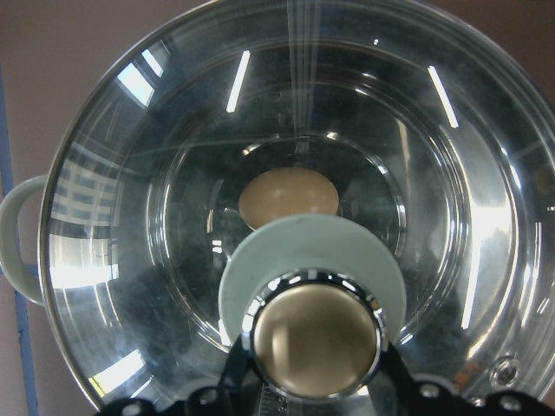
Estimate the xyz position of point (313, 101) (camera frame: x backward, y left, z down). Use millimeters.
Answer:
(-239, -18, -62)

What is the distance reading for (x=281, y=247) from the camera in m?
0.142

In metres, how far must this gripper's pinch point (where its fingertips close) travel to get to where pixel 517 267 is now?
0.110

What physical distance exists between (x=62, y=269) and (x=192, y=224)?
0.281ft

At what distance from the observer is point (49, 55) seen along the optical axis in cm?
30.0

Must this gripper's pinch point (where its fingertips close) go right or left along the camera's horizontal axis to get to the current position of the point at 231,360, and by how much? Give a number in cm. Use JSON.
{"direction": "left", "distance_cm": 2.8}

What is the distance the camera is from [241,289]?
0.144 metres

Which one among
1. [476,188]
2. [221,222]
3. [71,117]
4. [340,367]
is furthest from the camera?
[71,117]

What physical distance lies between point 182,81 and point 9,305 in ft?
0.926

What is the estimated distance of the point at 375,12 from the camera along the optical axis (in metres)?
0.164

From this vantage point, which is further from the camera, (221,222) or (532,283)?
(221,222)

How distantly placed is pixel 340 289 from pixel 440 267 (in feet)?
0.460

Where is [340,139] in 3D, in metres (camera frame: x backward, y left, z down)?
(-0.259, -0.037, -0.042)

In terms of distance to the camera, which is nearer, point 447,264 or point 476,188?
point 476,188

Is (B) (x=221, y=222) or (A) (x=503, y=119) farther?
(B) (x=221, y=222)

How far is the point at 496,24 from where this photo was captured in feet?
0.903

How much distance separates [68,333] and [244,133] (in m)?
0.147

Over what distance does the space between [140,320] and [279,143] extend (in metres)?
0.136

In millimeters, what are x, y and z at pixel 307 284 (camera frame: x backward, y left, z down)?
(-126, -8, 25)

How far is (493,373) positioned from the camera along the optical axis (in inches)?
7.50

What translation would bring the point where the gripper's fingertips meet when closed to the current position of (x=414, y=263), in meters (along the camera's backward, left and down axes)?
(-0.097, -0.073, -0.023)

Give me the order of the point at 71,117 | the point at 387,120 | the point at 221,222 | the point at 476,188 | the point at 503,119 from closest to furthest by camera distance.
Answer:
the point at 503,119, the point at 476,188, the point at 387,120, the point at 221,222, the point at 71,117

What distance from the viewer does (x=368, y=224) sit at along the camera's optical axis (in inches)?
10.57

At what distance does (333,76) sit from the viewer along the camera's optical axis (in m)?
0.217

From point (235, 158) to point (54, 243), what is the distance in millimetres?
119

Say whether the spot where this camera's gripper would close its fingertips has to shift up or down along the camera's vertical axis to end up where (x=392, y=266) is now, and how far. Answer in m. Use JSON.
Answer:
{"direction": "up", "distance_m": 0.038}

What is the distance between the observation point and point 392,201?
0.868ft
